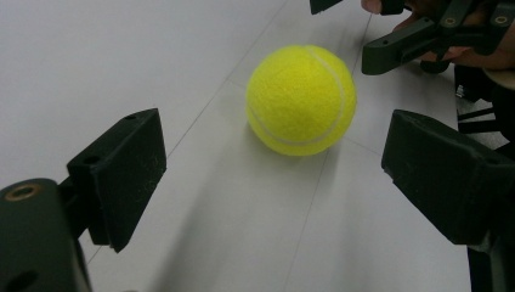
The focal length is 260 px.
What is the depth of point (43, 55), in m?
0.178
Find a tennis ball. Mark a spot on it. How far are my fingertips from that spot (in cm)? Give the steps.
Where the fingertips would meet: pixel (269, 134), depth ≈ 10.8 cm
Tennis ball: pixel (301, 91), depth ≈ 13.2 cm
Ahead = object depth - fingertip depth = 13.2 - 10.8 = 2.4 cm
Right of the fingertips ≈ 1.7 cm
Down from the fingertips ≈ -2.2 cm
Distance = √(ahead² + right² + down²) = √(2.4² + 1.7² + (-2.2)²) = 3.7 cm
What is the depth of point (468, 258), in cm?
17.2
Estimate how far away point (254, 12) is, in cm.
26.3
